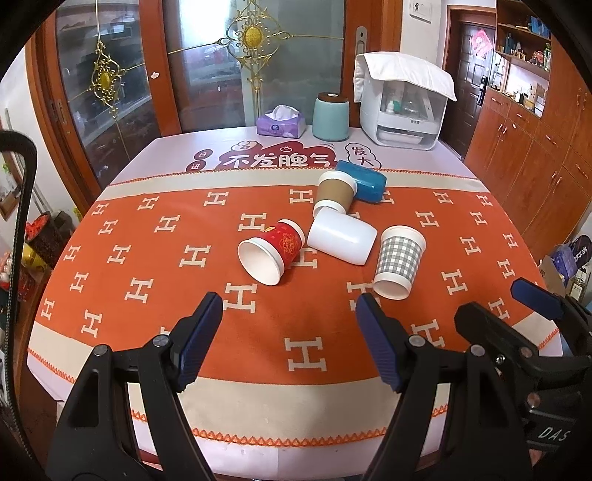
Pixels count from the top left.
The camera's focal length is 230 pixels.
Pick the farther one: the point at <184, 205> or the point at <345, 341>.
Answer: The point at <184, 205> sits farther back.
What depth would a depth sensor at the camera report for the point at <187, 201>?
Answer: It's about 0.458 m away.
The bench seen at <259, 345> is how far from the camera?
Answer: About 0.262 m from the camera.
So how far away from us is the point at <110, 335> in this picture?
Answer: Somewhere near 0.245 m.
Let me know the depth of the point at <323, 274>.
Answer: Maybe 0.337 m.
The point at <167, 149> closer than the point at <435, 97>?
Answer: No.
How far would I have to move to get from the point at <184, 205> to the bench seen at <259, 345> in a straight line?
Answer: Around 0.333 m.
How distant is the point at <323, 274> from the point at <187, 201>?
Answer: ~0.327 m
